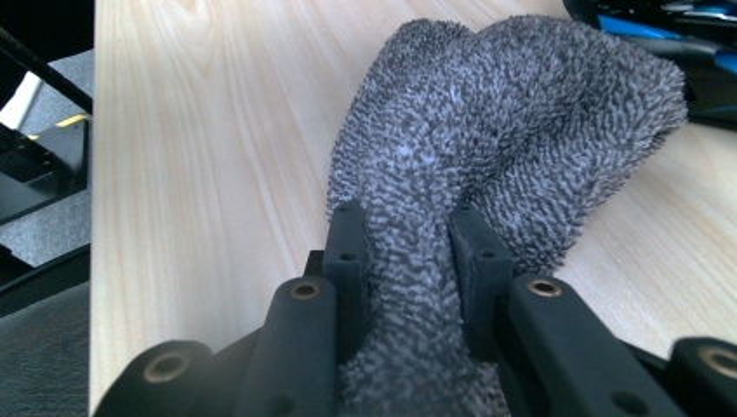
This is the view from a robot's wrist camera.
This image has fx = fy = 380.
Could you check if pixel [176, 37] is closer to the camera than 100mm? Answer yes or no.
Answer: No.
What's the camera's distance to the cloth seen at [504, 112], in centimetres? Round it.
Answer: Roughly 10cm.
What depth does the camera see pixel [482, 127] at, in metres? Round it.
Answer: Roughly 0.09m.
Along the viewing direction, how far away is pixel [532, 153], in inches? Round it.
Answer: Roughly 4in.
